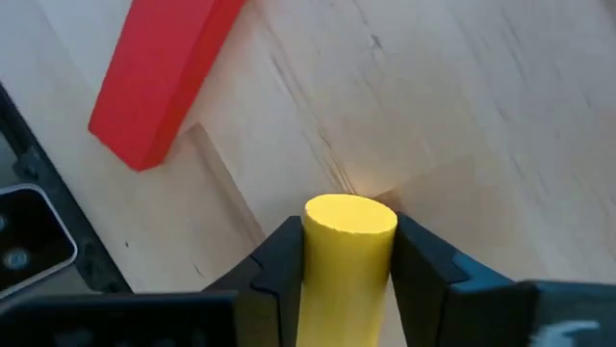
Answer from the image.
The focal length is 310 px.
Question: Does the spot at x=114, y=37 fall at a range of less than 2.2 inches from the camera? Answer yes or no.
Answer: no

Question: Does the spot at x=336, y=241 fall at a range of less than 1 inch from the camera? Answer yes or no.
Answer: no

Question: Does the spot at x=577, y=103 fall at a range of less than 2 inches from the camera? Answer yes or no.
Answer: no

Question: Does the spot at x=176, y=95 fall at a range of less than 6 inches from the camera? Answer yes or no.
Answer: yes

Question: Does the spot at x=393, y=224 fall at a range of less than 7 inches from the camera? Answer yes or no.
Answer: yes

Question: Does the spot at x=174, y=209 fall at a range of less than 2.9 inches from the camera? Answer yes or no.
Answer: no

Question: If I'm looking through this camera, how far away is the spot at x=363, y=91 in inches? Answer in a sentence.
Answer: From where the picture was taken, the spot at x=363, y=91 is about 3.6 inches away.

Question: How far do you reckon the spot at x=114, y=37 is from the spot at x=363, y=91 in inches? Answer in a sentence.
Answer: The segment joining the spot at x=114, y=37 and the spot at x=363, y=91 has a length of 3.6 inches.

